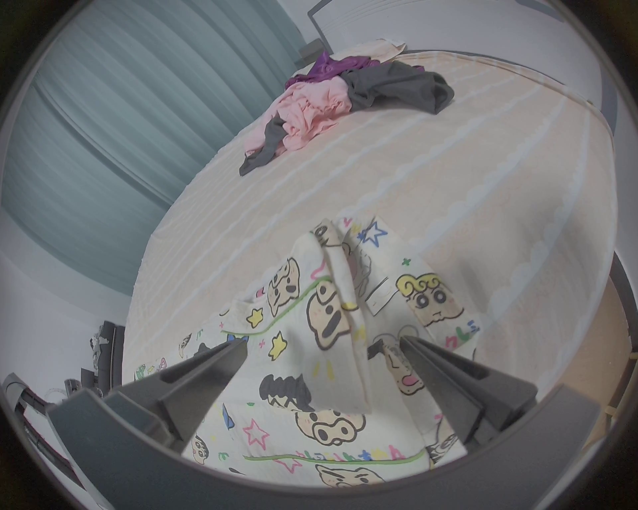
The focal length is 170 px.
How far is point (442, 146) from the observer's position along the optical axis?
16.2 centimetres

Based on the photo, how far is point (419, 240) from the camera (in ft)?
0.446

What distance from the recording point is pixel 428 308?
0.108 metres

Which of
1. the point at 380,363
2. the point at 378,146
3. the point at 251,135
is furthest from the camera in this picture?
the point at 251,135

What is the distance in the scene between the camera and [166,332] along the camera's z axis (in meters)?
0.282

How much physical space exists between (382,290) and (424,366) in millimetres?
74

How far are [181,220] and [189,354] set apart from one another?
609 millimetres

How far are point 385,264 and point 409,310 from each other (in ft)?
0.142

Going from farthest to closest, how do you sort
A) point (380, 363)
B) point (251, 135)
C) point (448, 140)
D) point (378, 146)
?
point (251, 135) → point (378, 146) → point (448, 140) → point (380, 363)

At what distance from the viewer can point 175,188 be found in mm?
1177

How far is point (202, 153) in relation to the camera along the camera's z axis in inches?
43.50

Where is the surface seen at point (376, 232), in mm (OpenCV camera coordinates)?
(55, -22, 159)

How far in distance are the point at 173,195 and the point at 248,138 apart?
138.3cm

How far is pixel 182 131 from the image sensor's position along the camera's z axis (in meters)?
0.912

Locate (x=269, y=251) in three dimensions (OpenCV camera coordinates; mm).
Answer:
(-64, -6, 220)

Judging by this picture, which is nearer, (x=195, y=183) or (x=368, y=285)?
(x=368, y=285)

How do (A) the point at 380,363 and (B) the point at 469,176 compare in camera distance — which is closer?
(A) the point at 380,363

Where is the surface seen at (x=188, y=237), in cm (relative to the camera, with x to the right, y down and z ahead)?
(-38.3, -5.5, 43.2)

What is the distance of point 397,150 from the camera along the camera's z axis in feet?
0.633

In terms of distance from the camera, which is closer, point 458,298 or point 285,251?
point 458,298

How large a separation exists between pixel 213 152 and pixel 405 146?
1532 mm

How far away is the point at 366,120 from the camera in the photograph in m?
0.262

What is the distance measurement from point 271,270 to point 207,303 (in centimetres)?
14.3
